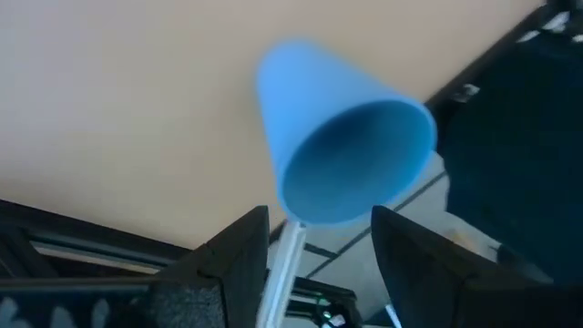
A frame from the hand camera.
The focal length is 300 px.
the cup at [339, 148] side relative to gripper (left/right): right
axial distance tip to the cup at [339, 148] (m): 0.101
